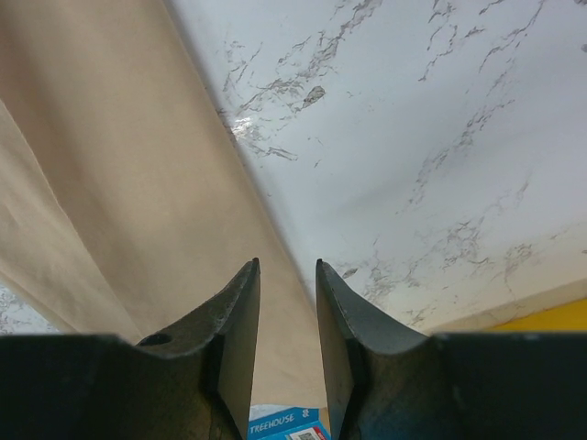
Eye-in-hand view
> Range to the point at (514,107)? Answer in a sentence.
The point at (514,107) lies at roughly 210 mm from the camera.
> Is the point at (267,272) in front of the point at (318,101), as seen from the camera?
No
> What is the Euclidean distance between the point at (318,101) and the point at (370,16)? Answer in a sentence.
In the real scene, the point at (318,101) and the point at (370,16) are separated by 51 mm, point to point.
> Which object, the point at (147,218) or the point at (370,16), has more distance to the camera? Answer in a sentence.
As for the point at (147,218) and the point at (370,16), the farther away is the point at (147,218).
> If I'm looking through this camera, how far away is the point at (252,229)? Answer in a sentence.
The z-distance from the camera to the point at (252,229) is 249 mm.
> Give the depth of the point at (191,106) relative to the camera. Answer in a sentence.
Along the camera's viewing axis, the point at (191,106) is 211 mm out.
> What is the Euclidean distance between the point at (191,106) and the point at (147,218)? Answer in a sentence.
The Euclidean distance from the point at (191,106) to the point at (147,218) measures 84 mm.
